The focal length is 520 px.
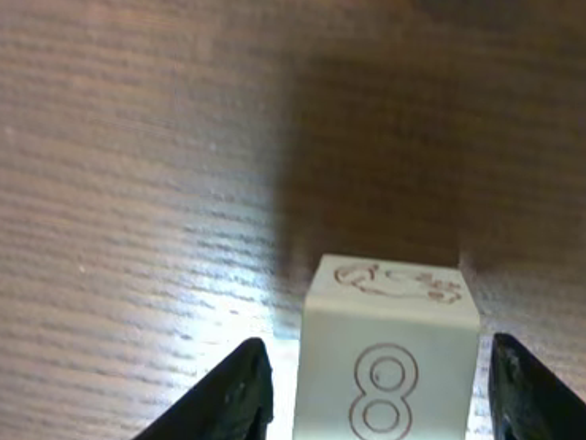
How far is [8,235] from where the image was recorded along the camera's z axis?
0.432ft

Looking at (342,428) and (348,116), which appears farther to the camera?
(348,116)

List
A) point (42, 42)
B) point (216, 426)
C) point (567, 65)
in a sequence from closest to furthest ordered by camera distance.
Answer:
point (216, 426), point (567, 65), point (42, 42)

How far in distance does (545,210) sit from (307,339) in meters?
0.06

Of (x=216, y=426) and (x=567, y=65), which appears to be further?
(x=567, y=65)

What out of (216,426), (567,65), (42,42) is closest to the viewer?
(216,426)

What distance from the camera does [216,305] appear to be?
126mm

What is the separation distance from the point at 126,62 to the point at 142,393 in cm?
7.8

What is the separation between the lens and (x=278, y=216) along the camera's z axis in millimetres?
119

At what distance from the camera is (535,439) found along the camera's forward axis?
6.8 cm

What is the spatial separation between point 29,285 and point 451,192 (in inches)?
4.00

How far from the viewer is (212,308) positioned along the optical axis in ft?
0.41

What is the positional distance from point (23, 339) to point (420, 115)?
10.9 centimetres

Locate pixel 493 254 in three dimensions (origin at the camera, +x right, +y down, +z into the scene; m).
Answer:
(0.045, 0.008, 0.112)

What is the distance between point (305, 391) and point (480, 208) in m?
0.05

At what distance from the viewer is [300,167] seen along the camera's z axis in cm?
11.6

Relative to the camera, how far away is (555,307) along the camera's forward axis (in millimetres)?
111

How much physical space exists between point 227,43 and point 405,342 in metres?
0.07

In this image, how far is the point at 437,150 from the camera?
109mm

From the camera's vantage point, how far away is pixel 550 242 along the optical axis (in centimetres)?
10.9

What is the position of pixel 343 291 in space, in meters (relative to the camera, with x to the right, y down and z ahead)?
(0.009, 0.013, 0.092)

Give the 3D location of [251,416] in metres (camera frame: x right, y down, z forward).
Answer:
(-0.006, 0.032, 0.086)
